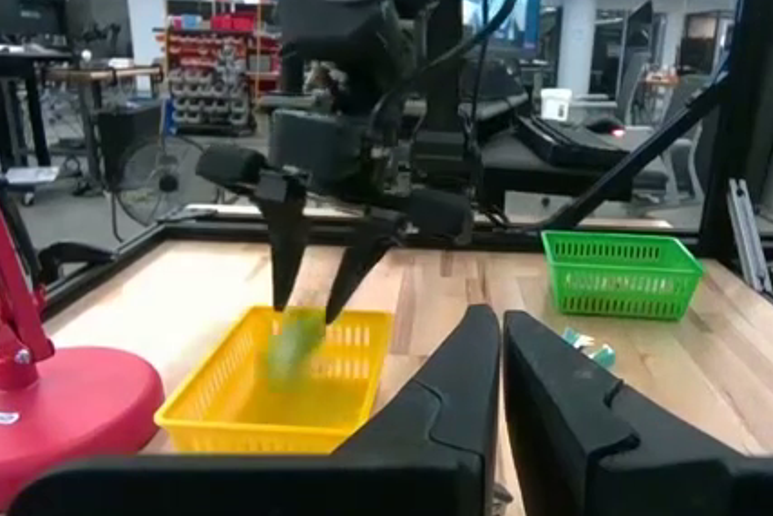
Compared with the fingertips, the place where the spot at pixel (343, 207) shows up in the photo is higher.
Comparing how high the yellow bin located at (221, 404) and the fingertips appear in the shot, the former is lower.
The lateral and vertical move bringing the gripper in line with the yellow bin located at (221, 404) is 0.158 m left and 0.180 m down.
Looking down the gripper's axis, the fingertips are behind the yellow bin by 0.223 m.
